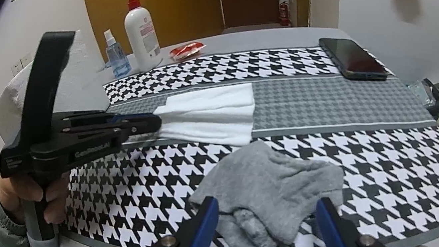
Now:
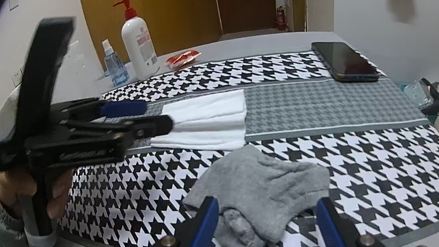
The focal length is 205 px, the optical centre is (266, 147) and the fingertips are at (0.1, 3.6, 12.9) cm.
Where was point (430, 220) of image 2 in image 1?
out of view
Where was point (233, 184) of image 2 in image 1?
[245, 182]
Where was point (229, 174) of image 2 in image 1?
[239, 171]
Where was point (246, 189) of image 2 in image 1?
[259, 187]
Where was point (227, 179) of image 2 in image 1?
[237, 177]
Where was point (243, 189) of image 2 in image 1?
[255, 187]
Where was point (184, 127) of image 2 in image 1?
[189, 117]
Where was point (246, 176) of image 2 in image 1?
[258, 174]
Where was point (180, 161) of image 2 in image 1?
[185, 156]
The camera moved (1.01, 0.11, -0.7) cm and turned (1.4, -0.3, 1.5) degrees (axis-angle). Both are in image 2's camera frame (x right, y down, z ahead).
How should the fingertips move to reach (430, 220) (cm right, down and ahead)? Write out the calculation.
Same point in image 1: out of view, so can't triangulate
Depth by eye ≈ 12.1 cm
Right of the camera ≈ 13.6 cm
Down from the camera ≈ 6.0 cm
From the fingertips = (right, down, depth) − fingertips = (13.6, 6.0, 12.1) − (0.1, 3.6, 12.9) = (13.5, 2.4, -0.8) cm
Between the fingers? no
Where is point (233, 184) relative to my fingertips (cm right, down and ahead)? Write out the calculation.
Same point in image 1: (245, 182)
Lens distortion: small
With the camera's turn undone = (245, 182) rotated by (-1.4, 0.3, -1.5) degrees = (247, 188)
Disparity in x = 247 − 233 = 14 px
Pixels from centre = 247 − 266 = -19 px
Depth = (focal length × move right − pixels from centre × move ahead) ÷ disparity = (205 × 1.01 − (-19) × (-0.7)) ÷ 14 = (207.05 − 13.3) ÷ 14 = 193.75 ÷ 14 = 13.8 cm
Right of the camera = (x − centre x) × depth ÷ focal length = (233 − 266) × 13.8 ÷ 205 = -2.2 cm
Down from the camera = (y − centre y) × depth ÷ focal length = (184 − 147) × 13.8 ÷ 205 = 2.5 cm
From the fingertips = (right, down, depth) − fingertips = (-2.2, 2.5, 13.8) − (0.1, 3.6, 12.9) = (-2.3, -1.1, 0.9) cm
Between the fingers? maybe
